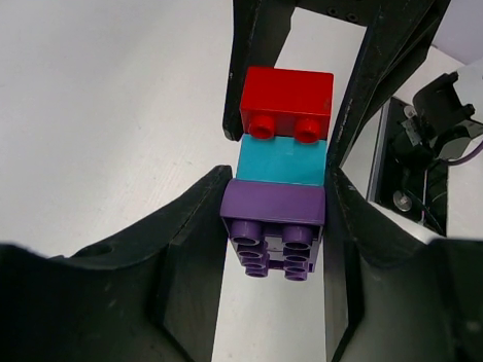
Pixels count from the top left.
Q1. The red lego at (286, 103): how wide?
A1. 1.2 inches or so.

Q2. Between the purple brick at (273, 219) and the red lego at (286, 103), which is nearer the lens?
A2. The purple brick is closer.

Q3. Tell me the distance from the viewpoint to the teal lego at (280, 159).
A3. 5.5 inches or so.

